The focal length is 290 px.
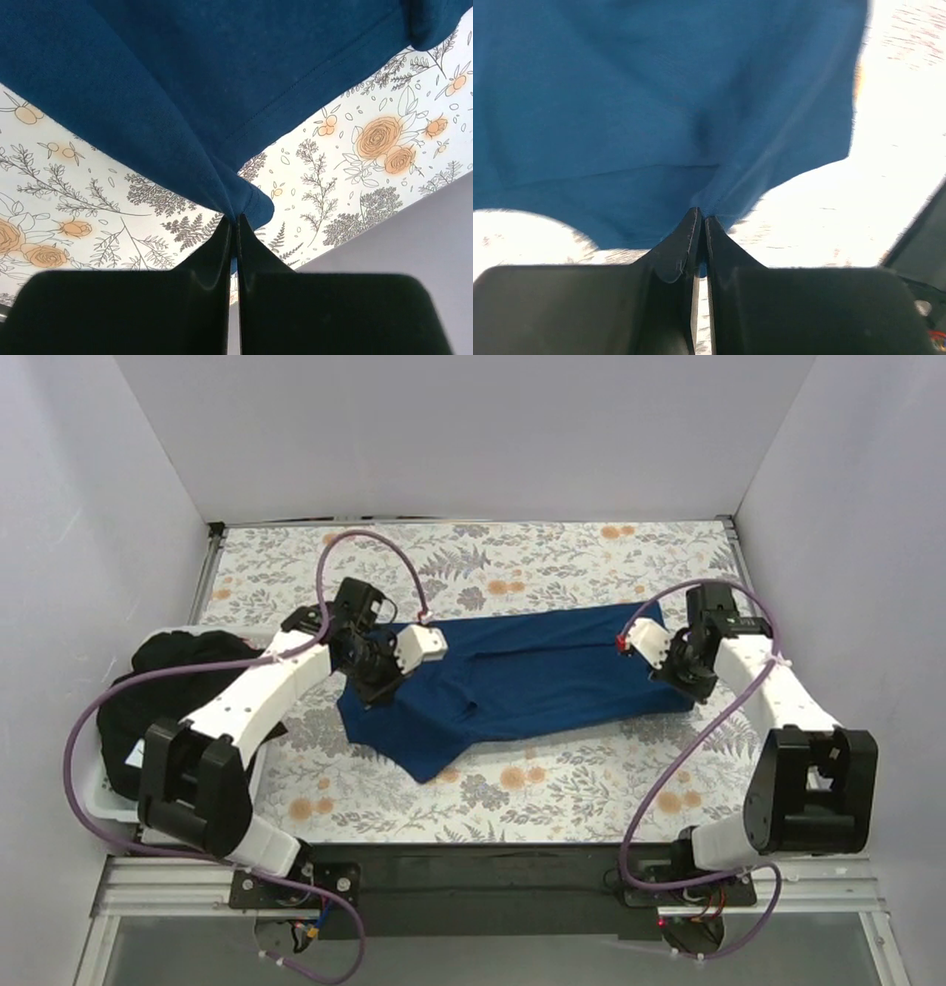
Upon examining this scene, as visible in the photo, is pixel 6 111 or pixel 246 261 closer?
pixel 246 261

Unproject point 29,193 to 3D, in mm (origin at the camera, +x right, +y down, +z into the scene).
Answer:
(-139, 8, 192)

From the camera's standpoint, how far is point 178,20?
15.1 cm

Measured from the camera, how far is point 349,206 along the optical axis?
282mm

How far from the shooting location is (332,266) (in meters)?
0.348

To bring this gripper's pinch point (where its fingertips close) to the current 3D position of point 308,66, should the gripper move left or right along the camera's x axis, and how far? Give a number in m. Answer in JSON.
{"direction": "right", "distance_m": 0.047}

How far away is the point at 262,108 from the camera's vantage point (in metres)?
0.193

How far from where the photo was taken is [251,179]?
231 millimetres

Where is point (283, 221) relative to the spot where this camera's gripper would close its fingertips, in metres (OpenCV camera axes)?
(0.045, 0.019, 0.122)

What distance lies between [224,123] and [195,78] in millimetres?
35

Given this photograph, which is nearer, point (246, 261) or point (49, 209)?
point (246, 261)

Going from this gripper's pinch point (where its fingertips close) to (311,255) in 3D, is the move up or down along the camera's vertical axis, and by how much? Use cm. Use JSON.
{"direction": "down", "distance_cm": 6.4}

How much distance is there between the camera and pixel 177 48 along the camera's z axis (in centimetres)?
16.0

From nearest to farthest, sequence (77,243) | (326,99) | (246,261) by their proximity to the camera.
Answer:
(246,261) → (326,99) → (77,243)

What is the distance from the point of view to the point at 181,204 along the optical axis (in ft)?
0.753

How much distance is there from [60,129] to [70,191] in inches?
1.89

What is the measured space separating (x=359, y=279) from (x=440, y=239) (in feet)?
1.156

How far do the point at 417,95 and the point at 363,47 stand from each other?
71mm

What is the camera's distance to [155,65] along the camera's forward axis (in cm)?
16.3

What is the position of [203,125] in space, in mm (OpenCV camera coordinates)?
(-22, -36, 192)

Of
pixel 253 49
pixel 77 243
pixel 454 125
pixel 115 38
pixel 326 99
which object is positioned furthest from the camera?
pixel 454 125

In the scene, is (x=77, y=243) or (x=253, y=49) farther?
(x=77, y=243)

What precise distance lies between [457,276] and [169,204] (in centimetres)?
29.0

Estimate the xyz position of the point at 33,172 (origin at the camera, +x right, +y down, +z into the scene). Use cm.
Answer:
(-13.0, -0.6, 18.4)

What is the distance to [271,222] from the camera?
0.882 ft

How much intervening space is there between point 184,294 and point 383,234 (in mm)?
362

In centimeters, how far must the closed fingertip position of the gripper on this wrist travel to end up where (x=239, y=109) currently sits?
7.7
